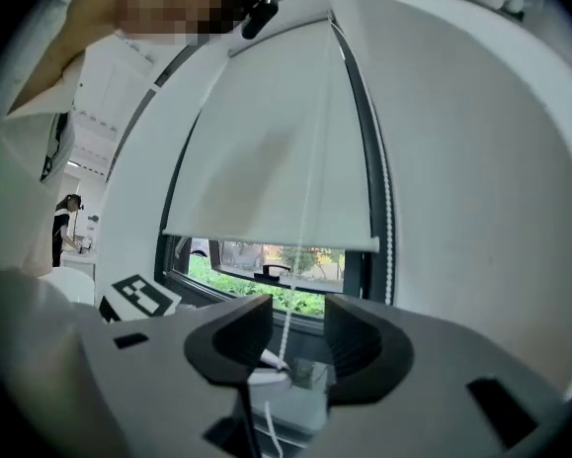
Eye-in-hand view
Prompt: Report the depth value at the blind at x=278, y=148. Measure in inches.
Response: ~13.2 in

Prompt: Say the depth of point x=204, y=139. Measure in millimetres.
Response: ~509 mm

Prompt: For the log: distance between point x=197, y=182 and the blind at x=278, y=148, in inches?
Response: ~12.9 in

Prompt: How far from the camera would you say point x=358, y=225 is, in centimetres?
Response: ~23.3 cm

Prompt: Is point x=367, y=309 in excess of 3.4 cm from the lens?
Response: yes

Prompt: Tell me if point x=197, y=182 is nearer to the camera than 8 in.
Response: no

